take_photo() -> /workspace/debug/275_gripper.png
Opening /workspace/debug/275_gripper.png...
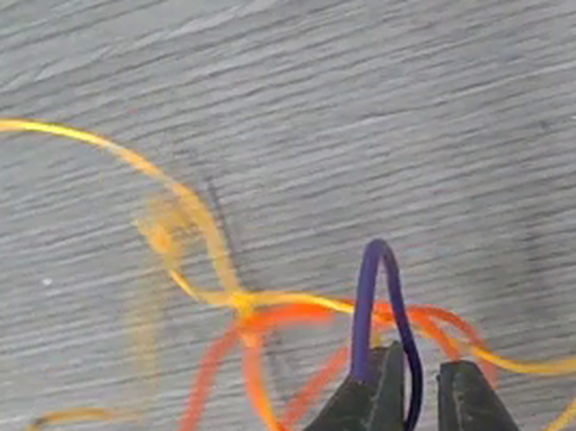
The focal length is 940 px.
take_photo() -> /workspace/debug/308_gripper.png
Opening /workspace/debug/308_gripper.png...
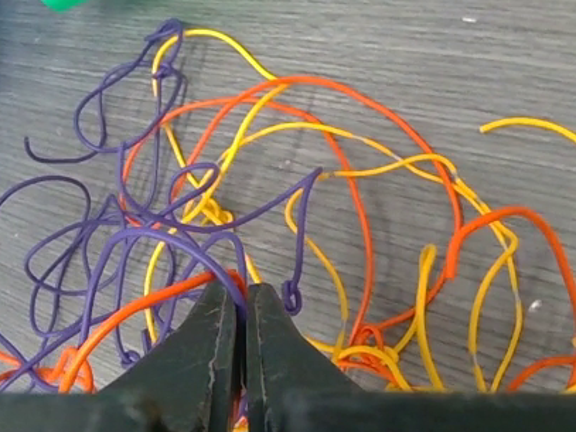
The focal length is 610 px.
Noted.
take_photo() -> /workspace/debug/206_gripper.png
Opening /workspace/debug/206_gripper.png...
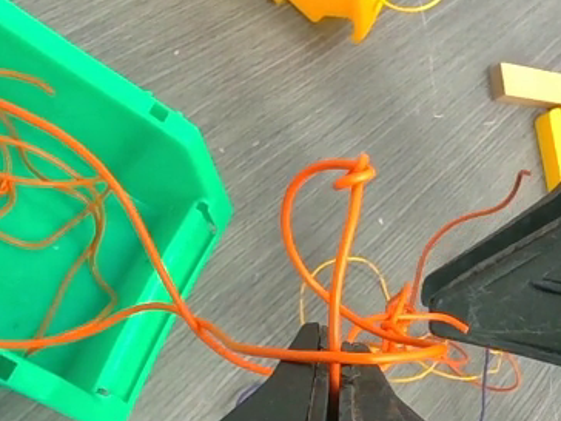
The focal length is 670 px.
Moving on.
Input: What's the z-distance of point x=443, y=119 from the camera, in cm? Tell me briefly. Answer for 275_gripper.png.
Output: 20.4 cm.
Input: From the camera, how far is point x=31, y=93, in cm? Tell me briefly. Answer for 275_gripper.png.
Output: Depth: 24.8 cm.
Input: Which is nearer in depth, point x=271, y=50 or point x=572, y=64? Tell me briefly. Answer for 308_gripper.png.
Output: Point x=572, y=64 is nearer the lens.
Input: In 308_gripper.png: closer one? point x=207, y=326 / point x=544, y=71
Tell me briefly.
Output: Looks like point x=207, y=326.
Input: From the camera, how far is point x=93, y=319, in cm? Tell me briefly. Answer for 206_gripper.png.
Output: Close to 28.8 cm.
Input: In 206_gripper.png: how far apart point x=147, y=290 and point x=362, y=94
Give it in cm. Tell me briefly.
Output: Approximately 21.0 cm.
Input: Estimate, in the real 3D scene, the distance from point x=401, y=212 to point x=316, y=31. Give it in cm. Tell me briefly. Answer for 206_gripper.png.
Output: It's about 12.4 cm.
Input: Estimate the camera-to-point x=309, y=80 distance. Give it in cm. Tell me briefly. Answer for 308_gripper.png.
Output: It's roughly 22.0 cm from the lens.
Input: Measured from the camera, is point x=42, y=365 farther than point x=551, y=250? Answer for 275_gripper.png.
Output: yes
